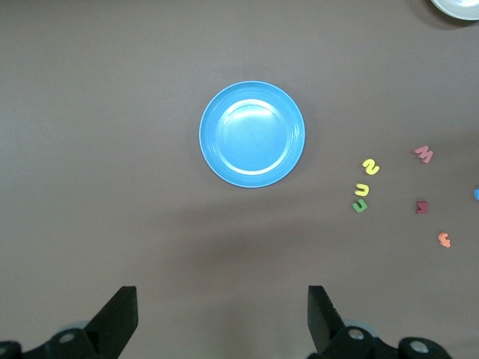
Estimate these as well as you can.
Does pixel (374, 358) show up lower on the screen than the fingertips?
yes
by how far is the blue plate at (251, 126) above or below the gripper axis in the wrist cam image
up 135 millimeters
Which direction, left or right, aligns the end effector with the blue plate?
right
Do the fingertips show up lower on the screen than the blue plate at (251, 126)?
yes
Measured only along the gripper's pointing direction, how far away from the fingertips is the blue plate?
~405 millimeters
